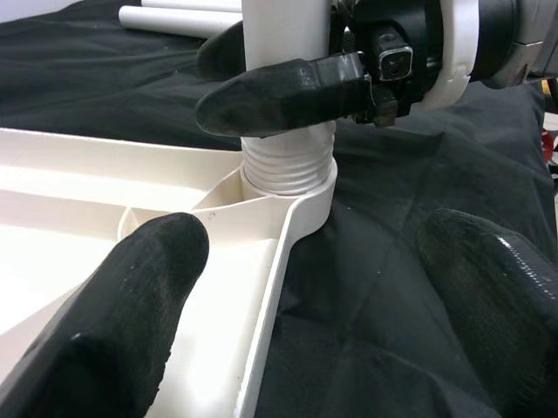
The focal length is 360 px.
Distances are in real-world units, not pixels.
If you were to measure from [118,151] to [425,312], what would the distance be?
0.663 ft

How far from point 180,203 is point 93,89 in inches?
8.30

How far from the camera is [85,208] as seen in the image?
185 millimetres

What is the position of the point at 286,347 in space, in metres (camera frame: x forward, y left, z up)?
(0.159, -0.002, -0.064)

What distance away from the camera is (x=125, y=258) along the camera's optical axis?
70 millimetres

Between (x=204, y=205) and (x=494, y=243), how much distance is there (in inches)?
5.75

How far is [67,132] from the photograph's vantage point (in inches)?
11.30

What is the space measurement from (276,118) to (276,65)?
0.02m

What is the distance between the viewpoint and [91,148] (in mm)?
226

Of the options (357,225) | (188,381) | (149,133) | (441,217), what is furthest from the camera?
(149,133)

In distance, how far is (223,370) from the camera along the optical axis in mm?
139

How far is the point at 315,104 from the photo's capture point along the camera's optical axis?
0.444ft

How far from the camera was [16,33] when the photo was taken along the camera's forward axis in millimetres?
436

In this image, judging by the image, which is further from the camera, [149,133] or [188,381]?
[149,133]

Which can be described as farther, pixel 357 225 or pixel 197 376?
pixel 357 225

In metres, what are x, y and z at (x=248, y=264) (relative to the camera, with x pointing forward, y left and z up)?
(0.175, 0.016, -0.028)

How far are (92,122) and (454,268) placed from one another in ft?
1.01

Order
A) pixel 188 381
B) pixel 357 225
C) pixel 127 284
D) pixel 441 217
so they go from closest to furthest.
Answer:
pixel 127 284 → pixel 441 217 → pixel 188 381 → pixel 357 225

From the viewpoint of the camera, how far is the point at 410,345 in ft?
0.52

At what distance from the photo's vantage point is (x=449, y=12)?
13.0cm

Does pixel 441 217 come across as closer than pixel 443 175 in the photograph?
Yes

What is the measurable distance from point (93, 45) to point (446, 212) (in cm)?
46.9

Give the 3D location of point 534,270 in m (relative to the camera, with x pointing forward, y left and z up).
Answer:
(0.064, -0.046, -0.011)
